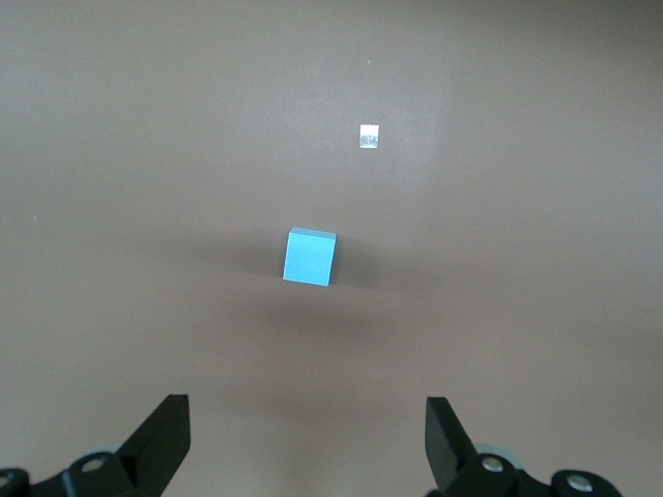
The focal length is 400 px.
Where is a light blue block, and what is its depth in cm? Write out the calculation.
Location: (310, 257)
Edge pixels: (306, 282), (313, 230)
Apparent size = sqrt((313 - 306)^2 + (282 - 230)^2) = 52 px
Real size: about 6.9 cm
Depth = focal length * real size / apparent size = 400 * 6.9 / 52 = 53.1 cm
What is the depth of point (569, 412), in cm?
62.0
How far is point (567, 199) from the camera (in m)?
0.548
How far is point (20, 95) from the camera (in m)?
0.522
